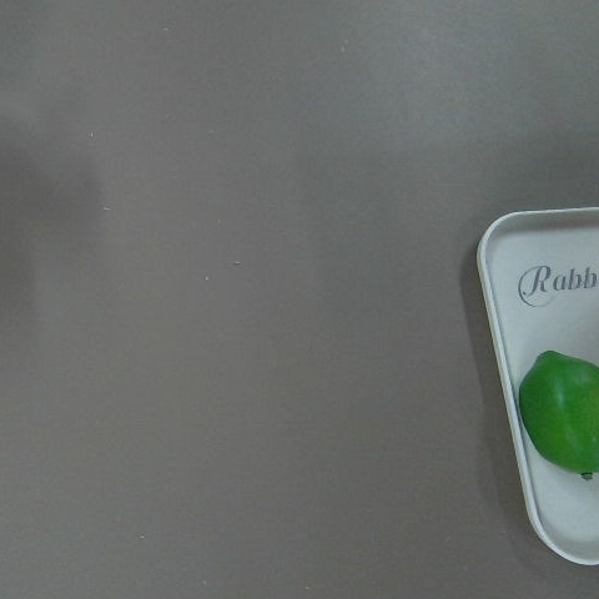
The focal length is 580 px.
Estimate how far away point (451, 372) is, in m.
0.369
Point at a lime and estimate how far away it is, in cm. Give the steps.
Pixel: (570, 414)
Endpoints: (548, 460), (595, 365)
Span in pixels = sqrt((595 - 548)**2 + (460 - 365)**2) = 106 px
Physical span ~ 6.1 cm
Depth = focal length * physical span / span in pixels = 580 * 6.1 / 106 = 33.4 cm
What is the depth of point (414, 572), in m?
0.341
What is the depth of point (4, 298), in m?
0.353
